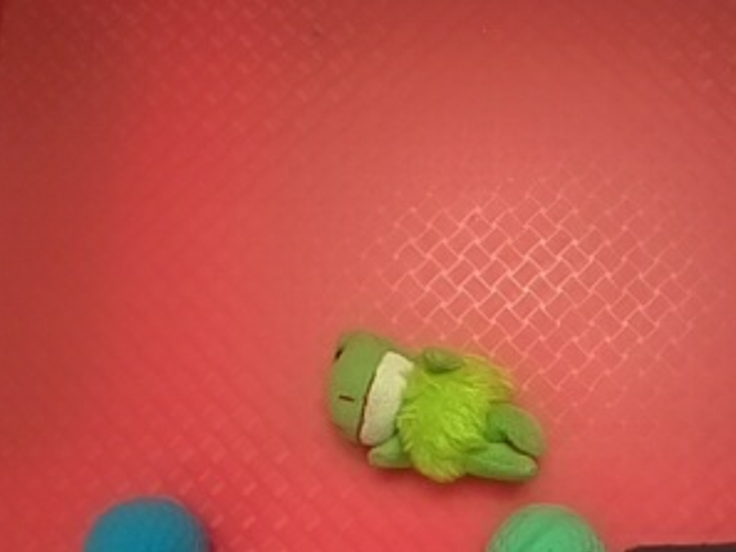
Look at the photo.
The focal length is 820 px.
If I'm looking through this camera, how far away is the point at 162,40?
13.2 inches
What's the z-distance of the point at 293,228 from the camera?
12.2 inches
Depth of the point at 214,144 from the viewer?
12.7 inches
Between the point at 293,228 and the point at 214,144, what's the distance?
1.8 inches
